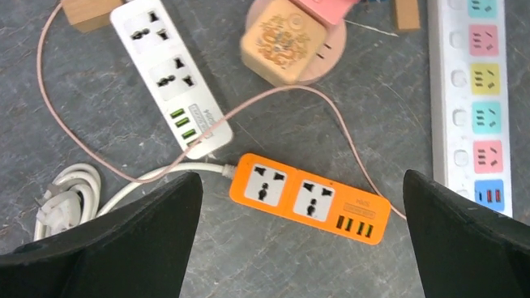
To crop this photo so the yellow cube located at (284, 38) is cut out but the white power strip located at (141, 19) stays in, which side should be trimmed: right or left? right
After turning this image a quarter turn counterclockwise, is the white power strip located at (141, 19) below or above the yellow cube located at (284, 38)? below
